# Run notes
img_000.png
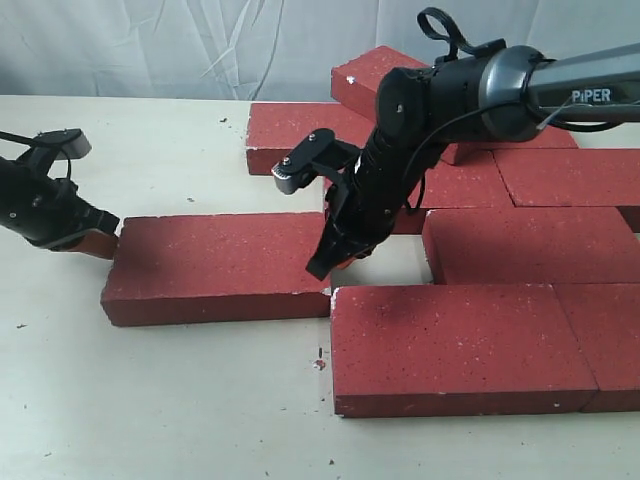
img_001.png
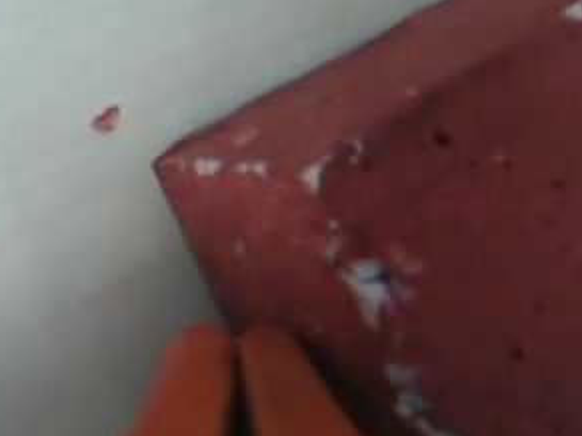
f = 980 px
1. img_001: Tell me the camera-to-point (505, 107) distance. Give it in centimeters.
approx. 10.5 cm
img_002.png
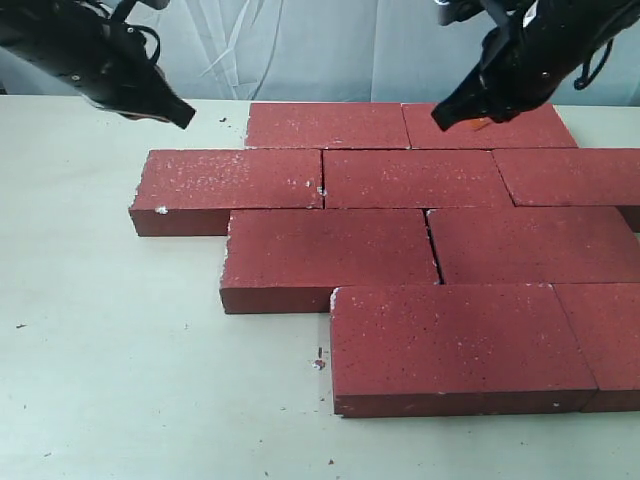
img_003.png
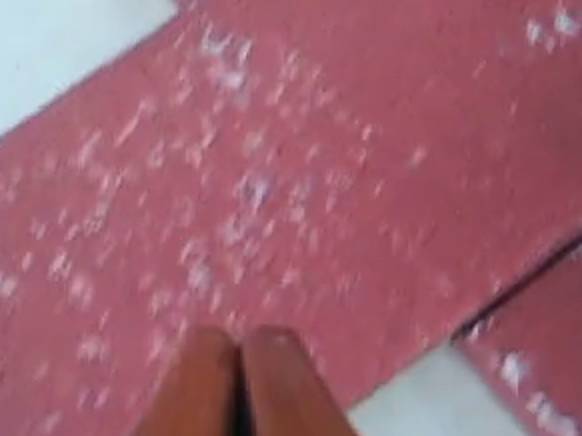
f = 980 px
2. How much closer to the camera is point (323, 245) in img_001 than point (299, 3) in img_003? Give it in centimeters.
17.7 cm
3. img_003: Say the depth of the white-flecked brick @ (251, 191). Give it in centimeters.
approx. 26.4 cm
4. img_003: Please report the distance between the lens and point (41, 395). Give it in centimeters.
approx. 25.5 cm
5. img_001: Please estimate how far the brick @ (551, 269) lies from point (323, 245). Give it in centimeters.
approx. 2.6 cm
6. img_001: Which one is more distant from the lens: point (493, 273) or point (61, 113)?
point (61, 113)
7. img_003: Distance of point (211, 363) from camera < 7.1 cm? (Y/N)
N
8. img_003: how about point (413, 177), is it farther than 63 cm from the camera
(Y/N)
N
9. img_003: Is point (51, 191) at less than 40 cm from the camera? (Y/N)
Y
